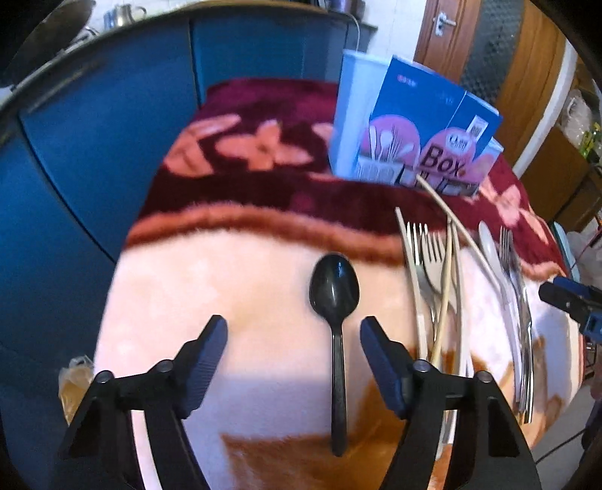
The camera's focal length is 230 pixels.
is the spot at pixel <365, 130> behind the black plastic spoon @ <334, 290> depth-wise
Yes.

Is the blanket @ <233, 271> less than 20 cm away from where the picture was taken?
Yes.

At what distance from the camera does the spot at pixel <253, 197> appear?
The camera is 17.6 cm from the spot at pixel <253, 197>.

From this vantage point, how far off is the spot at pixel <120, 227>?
Somewhere near 43.0 cm.

